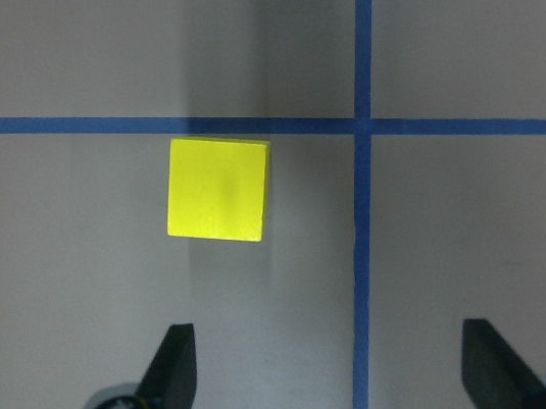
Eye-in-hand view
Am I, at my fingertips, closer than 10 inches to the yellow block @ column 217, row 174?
yes
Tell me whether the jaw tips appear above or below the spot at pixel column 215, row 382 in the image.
above
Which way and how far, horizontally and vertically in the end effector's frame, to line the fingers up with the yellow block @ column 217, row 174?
left: 2.0 inches, then up: 1.7 inches
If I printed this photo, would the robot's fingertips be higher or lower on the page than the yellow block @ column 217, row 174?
lower
